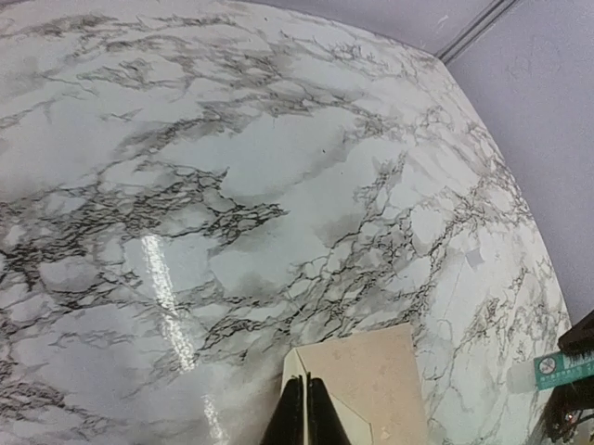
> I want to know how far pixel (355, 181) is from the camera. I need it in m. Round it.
Pixel (355, 181) is at a depth of 0.30 metres.
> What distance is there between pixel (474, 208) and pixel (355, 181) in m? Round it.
The direct distance between pixel (474, 208) and pixel (355, 181) works out to 0.22 metres.
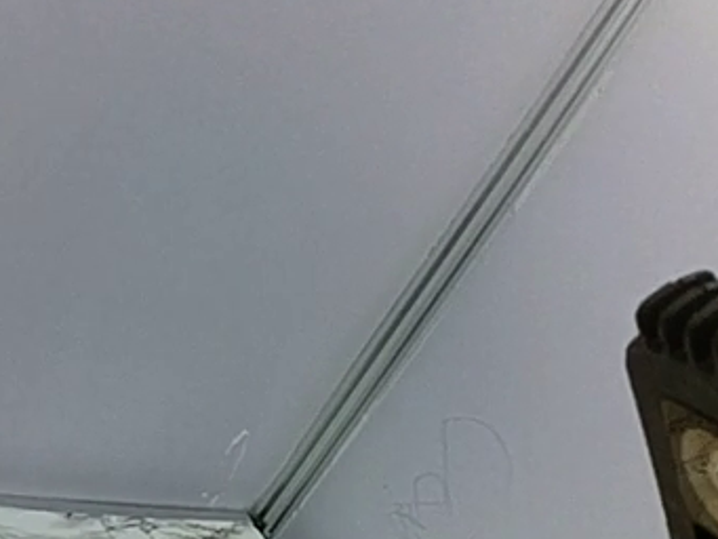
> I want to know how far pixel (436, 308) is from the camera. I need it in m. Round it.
Pixel (436, 308) is at a depth of 0.77 metres.
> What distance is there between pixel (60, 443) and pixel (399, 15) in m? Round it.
The direct distance between pixel (60, 443) and pixel (399, 15) works out to 0.46 metres.
